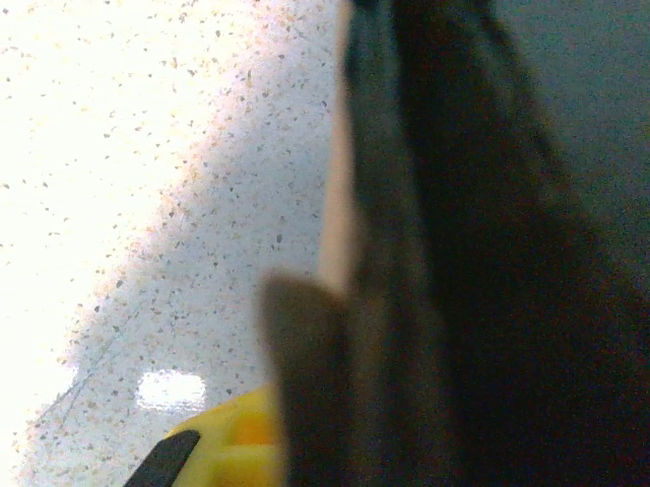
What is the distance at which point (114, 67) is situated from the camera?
0.665ft

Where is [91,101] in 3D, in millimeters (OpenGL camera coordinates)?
(-121, 73, -203)

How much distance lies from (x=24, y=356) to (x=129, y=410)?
0.213ft

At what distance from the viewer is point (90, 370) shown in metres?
0.227

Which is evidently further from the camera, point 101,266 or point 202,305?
point 202,305

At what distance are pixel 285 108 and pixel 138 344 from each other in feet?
0.540

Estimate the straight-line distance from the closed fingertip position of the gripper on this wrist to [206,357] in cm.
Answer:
17.5

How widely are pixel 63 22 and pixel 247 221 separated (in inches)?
5.28

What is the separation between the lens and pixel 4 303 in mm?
208

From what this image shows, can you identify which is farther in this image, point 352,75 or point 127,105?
point 352,75

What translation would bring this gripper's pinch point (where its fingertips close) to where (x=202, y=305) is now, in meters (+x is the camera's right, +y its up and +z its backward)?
(-0.076, -0.004, -0.147)

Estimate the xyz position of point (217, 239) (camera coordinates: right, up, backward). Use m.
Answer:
(-0.064, 0.002, -0.235)

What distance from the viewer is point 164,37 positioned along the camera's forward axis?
0.207 meters

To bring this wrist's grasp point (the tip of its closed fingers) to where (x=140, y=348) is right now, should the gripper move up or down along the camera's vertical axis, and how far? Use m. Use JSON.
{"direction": "down", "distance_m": 0.028}

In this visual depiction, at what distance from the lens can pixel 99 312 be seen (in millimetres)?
223

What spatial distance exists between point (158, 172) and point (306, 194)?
0.280 ft

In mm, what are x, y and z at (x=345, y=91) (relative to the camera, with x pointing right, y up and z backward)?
(13, 91, -238)

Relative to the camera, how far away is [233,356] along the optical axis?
0.252 metres

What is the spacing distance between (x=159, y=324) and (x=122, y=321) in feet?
0.067

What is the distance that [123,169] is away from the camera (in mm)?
213

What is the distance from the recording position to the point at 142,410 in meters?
0.241

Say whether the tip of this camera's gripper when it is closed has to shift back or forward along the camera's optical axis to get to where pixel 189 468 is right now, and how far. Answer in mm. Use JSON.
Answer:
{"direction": "back", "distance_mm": 39}

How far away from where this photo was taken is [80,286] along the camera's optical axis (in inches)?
8.56
